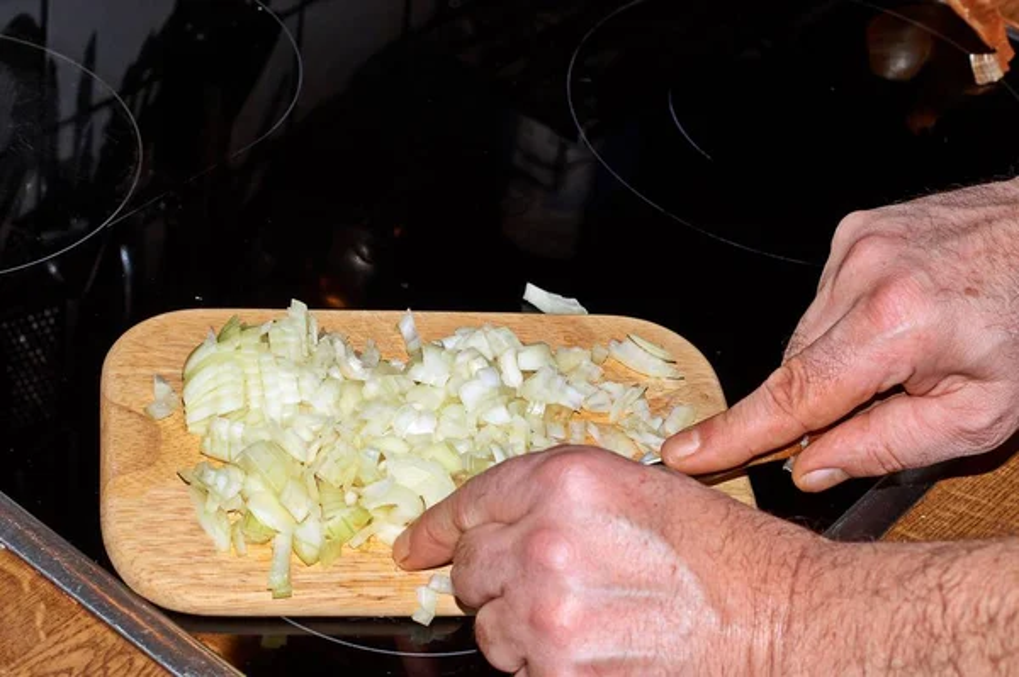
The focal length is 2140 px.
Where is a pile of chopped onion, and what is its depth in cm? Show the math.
Pixel: (386, 428)
Endpoints: (182, 474), (676, 377)
Size in pixels = √((676 - 182)² + (474 - 377)²) = 503 px
True size ≈ 19.2 cm
Depth = focal length × true size / size in pixels = 2140 × 19.2 / 503 = 81.7 cm
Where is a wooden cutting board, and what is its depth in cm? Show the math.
Pixel: (355, 579)
Endpoints: (101, 513), (707, 365)
Size in pixels = √((707 - 101)² + (513 - 365)²) = 624 px
True size ≈ 22.7 cm
Depth = focal length × true size / size in pixels = 2140 × 22.7 / 624 = 77.8 cm
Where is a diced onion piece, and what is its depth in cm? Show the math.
Pixel: (642, 360)
Endpoints: (608, 345), (681, 377)
Size in pixels = √((681 - 608)² + (377 - 345)²) = 80 px
True size ≈ 3.3 cm
Depth = focal length × true size / size in pixels = 2140 × 3.3 / 80 = 88.3 cm
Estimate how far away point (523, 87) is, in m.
0.98
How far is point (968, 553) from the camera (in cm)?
63.9
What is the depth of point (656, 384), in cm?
87.5
